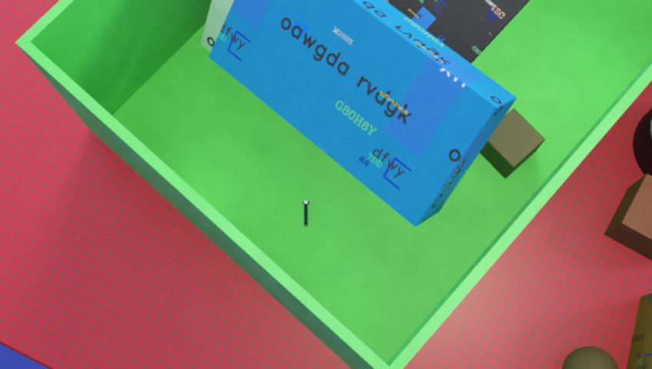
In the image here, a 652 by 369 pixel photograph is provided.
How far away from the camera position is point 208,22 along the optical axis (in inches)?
25.90

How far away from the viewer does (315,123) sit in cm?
55.0

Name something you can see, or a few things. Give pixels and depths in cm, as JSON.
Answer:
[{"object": "block", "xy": [511, 144], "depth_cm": 65.4}]

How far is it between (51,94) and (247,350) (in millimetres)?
258

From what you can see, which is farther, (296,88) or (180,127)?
(180,127)

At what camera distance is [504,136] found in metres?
0.655

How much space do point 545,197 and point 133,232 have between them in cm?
32.3

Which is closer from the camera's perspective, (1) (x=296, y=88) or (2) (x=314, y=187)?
(1) (x=296, y=88)

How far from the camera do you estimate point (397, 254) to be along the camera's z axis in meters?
0.667

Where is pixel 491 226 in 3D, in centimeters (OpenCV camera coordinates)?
(12.7, 3.2, 67.2)

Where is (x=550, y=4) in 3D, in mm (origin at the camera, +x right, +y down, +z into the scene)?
(183, -146, 718)

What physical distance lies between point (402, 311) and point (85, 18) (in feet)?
1.004

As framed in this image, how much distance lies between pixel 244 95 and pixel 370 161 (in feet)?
0.644

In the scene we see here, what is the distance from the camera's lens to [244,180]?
0.682 metres

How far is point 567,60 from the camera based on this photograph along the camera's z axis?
2.316 feet

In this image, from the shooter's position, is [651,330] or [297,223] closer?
[651,330]

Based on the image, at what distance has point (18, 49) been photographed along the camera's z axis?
0.713 m

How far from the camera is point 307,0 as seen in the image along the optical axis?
1.745 ft
